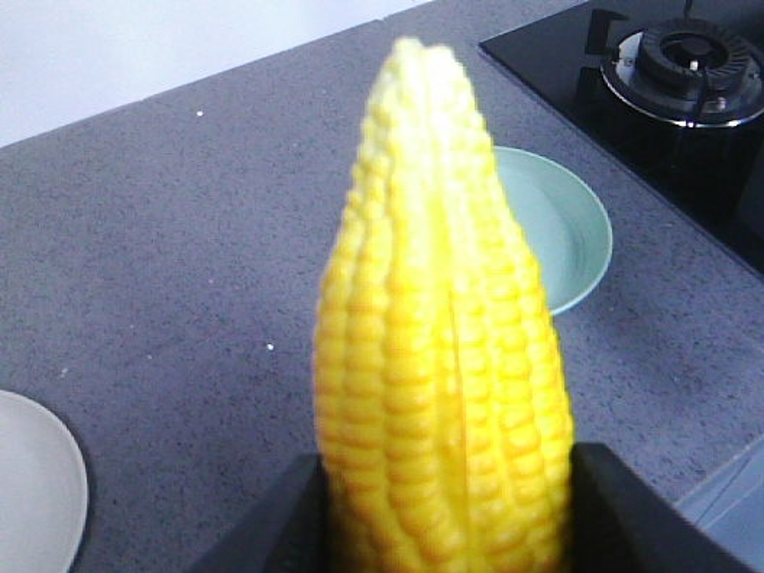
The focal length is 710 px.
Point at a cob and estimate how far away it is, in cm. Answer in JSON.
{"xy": [442, 333], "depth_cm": 9.9}
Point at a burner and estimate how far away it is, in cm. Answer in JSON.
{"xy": [693, 61], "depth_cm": 72.4}
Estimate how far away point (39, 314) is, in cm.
54.2
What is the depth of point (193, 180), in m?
0.63
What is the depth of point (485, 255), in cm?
10.2
